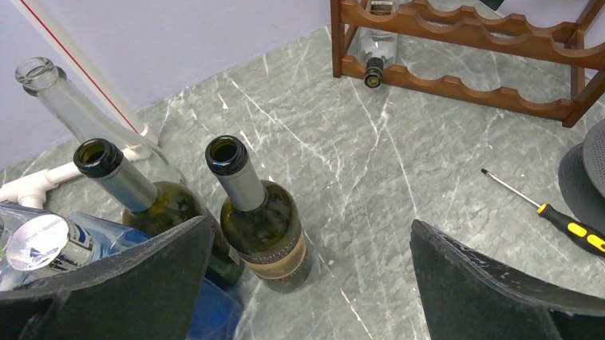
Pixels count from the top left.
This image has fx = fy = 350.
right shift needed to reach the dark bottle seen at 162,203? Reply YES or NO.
NO
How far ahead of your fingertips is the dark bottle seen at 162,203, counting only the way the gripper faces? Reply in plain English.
Looks like 9.8 cm.
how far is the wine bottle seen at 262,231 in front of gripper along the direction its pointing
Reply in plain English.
Approx. 8.3 cm.
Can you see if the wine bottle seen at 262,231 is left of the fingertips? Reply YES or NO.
YES
